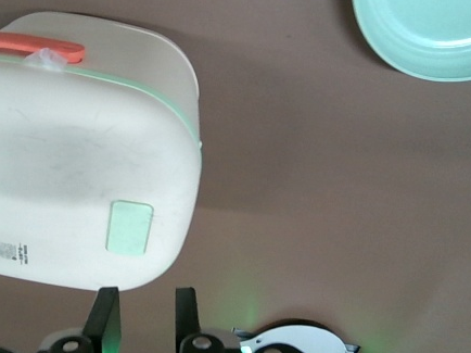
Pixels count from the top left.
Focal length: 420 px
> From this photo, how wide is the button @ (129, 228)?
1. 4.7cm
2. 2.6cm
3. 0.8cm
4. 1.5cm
2.
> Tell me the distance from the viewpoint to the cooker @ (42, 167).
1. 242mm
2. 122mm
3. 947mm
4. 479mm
1.
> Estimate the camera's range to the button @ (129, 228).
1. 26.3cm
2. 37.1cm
1.
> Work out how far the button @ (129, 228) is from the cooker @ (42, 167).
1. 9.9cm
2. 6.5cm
2.
